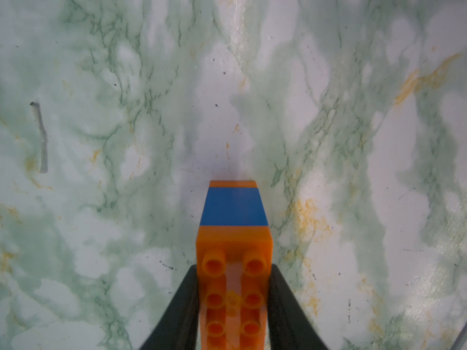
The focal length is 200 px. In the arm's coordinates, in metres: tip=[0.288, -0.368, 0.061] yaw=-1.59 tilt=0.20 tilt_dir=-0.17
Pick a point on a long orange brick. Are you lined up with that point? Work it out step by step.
Long orange brick: at (233, 243)
Spot straight below the gripper: (229, 275)
Gap right in the image ≈ 0.002 m
Gap up in the image ≈ 0.026 m
Image right, in the arm's axes = (cos(yaw), sin(yaw)) = (cos(-1.59), sin(-1.59)) = (-0.019, -1.000)
Image up, in the arm's axes = (-sin(yaw), cos(yaw)) = (1.000, -0.019)
Move = gap right × image right + gap up × image up = 0.002 × (-0.019, -1.000) + 0.026 × (1.000, -0.019) = (0.026, -0.002) m
Goal = tip + move = (0.288, -0.368) + (0.026, -0.002) = (0.314, -0.370) m
Distance to move = √(0.026² + (-0.002)²) = 0.026 m
Lined up (within 0.02 m)? 0.026 ≥ 0.02, so no
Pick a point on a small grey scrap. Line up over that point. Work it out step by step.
Small grey scrap: at (44, 152)
Spot straight below the gripper: (229, 275)
Gap right in the image ≈ -0.112 m
Gap up in the image ≈ 0.049 m
Image right, in the arm's axes = (cos(yaw), sin(yaw)) = (cos(-1.59), sin(-1.59)) = (-0.019, -1.000)
Image up, in the arm's axes = (-sin(yaw), cos(yaw)) = (1.000, -0.019)
Move = gap right × image right + gap up × image up = -0.112 × (-0.019, -1.000) + 0.049 × (1.000, -0.019) = (0.051, 0.111) m
Goal = tip + move = (0.288, -0.368) + (0.051, 0.111) = (0.339, -0.257) m
Distance to move = √(0.051² + 0.111²) = 0.122 m
Lined up before moving (within 0.02 m)? 0.122 ≥ 0.02, so no
